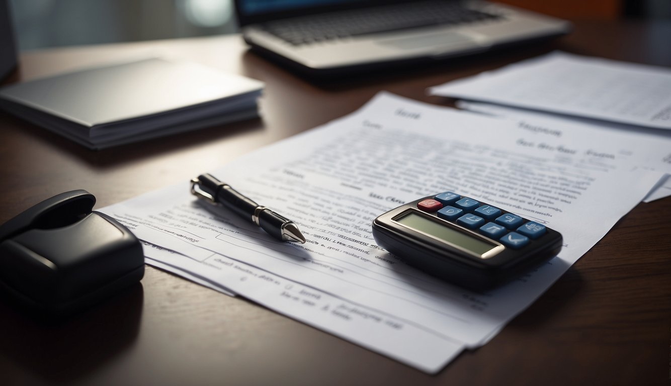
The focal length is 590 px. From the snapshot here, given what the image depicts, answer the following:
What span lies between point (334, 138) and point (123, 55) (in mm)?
570

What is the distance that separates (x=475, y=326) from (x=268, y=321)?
0.13 meters

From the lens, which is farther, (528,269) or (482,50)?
(482,50)

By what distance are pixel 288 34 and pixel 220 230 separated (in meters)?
0.60

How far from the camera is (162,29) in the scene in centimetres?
242

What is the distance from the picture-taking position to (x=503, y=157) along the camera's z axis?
2.08ft

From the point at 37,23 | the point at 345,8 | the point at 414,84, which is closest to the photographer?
the point at 414,84

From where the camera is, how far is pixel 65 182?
595mm

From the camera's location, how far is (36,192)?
1.87 ft

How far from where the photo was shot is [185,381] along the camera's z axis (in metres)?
0.33

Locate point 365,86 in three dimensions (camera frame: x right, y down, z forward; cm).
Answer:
(5, -16, 90)

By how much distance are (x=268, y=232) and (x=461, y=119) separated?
0.37 metres

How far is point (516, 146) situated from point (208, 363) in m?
0.45

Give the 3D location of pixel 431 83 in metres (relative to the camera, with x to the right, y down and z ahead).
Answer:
(0.15, -0.17, 0.92)

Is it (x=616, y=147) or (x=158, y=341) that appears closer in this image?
(x=158, y=341)

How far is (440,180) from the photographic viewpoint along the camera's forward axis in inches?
22.9

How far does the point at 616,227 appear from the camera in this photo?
489mm

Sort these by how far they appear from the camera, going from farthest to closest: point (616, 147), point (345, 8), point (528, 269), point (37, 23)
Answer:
point (37, 23) → point (345, 8) → point (616, 147) → point (528, 269)

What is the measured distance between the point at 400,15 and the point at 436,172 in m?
0.61

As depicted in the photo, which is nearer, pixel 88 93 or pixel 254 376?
pixel 254 376

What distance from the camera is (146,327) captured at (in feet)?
1.23

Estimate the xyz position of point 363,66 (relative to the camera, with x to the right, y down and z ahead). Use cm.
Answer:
(4, -20, 92)

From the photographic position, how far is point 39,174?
61 cm
